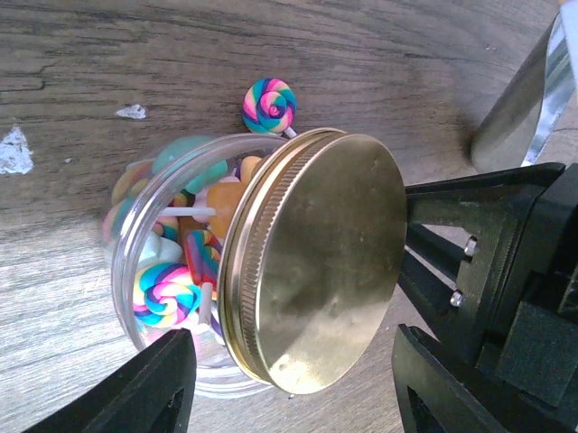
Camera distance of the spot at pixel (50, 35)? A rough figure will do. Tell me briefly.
12 cm or so.
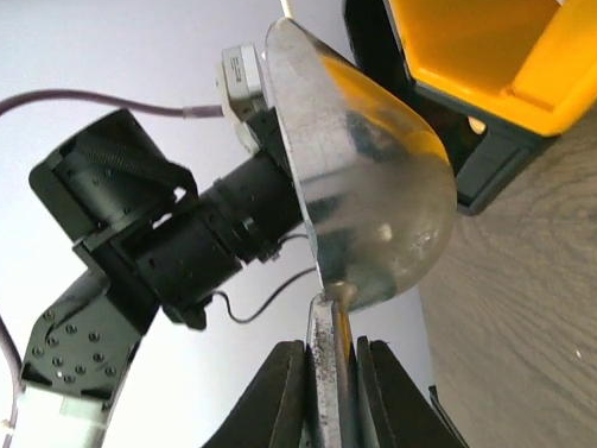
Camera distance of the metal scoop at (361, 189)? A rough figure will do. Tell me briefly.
10 cm or so.
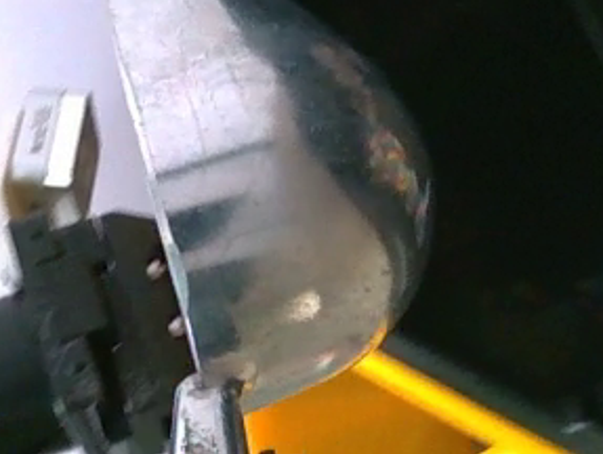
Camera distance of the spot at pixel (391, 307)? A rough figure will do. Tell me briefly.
11 cm or so.
